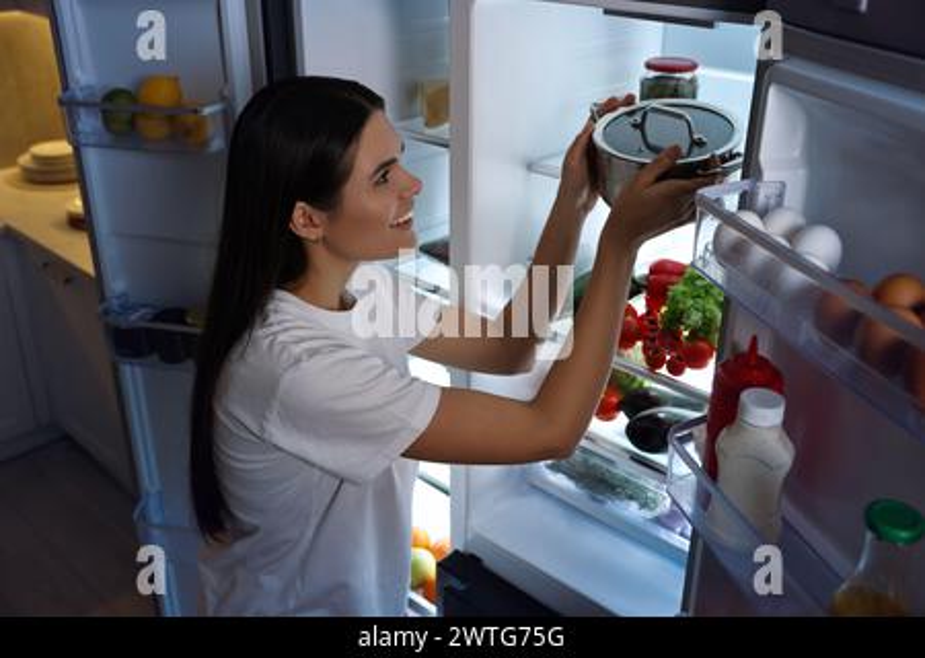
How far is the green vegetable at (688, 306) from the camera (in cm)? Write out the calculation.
Edge pixels: (700, 273), (683, 339)
Physical size ≈ 10.2 cm
Size in the image = √((700 − 683)² + (339 − 273)²) = 68 px
Focal length ≈ 950 px
Depth = focal length × physical size ÷ size in the image = 950 × 10.2 ÷ 68 = 142.5 cm
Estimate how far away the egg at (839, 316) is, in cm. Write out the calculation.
Edge pixels: (854, 279), (831, 339)
Physical size ≈ 5.4 cm
Size in the image = √((854 − 831)² + (339 − 279)²) = 64 px
Depth = focal length × physical size ÷ size in the image = 950 × 5.4 ÷ 64 = 80.2 cm
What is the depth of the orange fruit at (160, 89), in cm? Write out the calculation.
Edge pixels: (137, 90), (182, 90)
Physical size ≈ 7.7 cm
Size in the image = 182 − 137 = 45 px
Depth = focal length × physical size ÷ size in the image = 950 × 7.7 ÷ 45 = 162.6 cm
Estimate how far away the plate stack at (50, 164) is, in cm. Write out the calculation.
Edge pixels: (16, 162), (76, 162)
Physical size ≈ 19.6 cm
Size in the image = 76 − 16 = 60 px
Depth = focal length × physical size ÷ size in the image = 950 × 19.6 ÷ 60 = 310.3 cm
